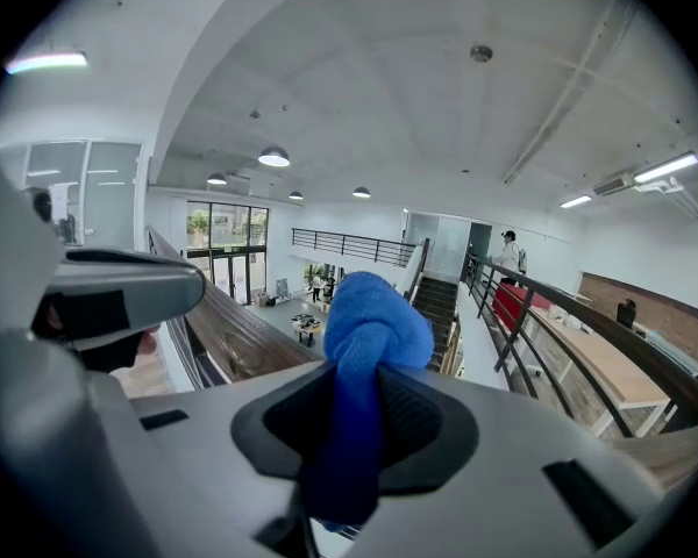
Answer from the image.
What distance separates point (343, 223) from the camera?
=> approx. 7253 millimeters
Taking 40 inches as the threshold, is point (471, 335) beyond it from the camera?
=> yes
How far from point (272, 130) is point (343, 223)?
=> approx. 4477 millimeters
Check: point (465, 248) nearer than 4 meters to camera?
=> no
